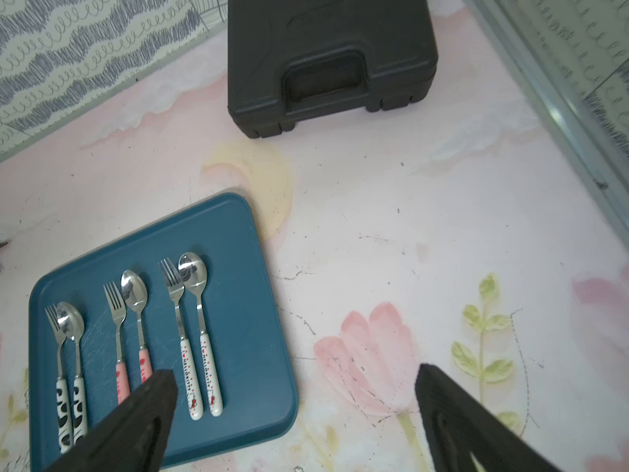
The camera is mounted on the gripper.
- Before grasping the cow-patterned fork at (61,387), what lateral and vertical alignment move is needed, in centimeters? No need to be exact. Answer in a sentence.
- Depth aside, aligning with the cow-patterned fork at (61,387) needs a move of 31 centimetres to the left and 24 centimetres down.
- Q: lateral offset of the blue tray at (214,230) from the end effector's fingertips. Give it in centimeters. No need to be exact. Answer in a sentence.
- Lining my fingers up with the blue tray at (214,230) takes a sideways move of 11 centimetres to the left.
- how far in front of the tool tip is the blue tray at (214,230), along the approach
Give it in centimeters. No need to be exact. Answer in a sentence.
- For the fingertips to be even with the blue tray at (214,230), the arm must advance 25 centimetres.
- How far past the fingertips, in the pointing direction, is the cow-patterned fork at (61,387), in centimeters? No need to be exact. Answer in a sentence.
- The fingertips would come level with the cow-patterned fork at (61,387) after a forward move of 16 centimetres.
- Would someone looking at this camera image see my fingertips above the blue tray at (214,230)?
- No.
